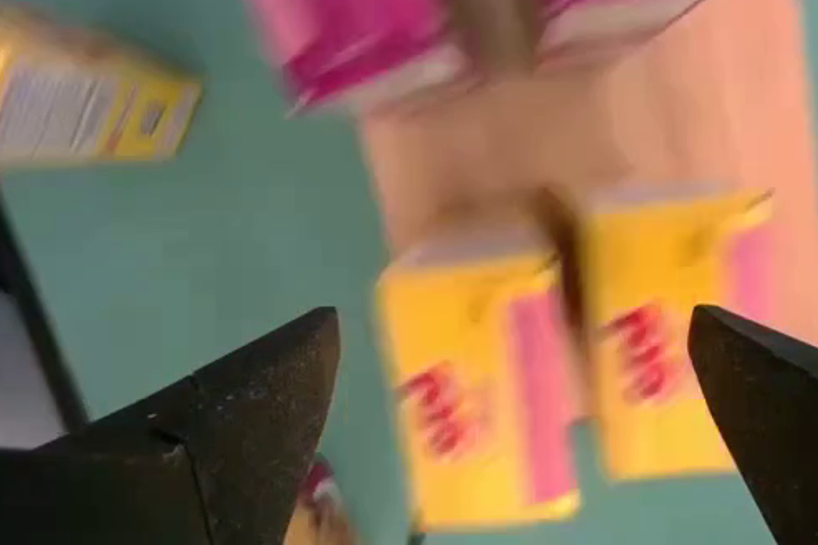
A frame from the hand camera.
the yellow cereal box @ [62, 100] observed depth (cm)	19.5
lateral move to align with the yellow cereal box @ [62, 100] (cm)	left by 16.4
Vertical gripper aim correction toward the yellow cereal box @ [62, 100] (wrist cam)	up
